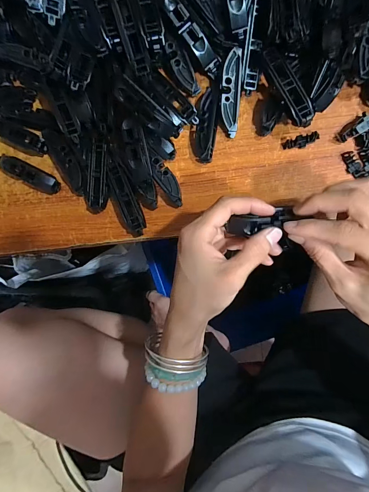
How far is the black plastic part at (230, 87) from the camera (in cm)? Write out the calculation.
Edges: (233, 47), (229, 138)
True size ≈ 8.9 cm
Apparent size = sqrt((233 - 229)^2 + (138 - 47)^2) = 91 px
Focal length ≈ 290 px
Distance = focal length * true size / apparent size = 290 * 8.9 / 91 = 28.4 cm
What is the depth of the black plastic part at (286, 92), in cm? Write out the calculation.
Edges: (266, 49), (308, 125)
True size ≈ 7.9 cm
Apparent size = sqrt((308 - 266)^2 + (125 - 49)^2) = 87 px
Distance = focal length * true size / apparent size = 290 * 7.9 / 87 = 26.3 cm
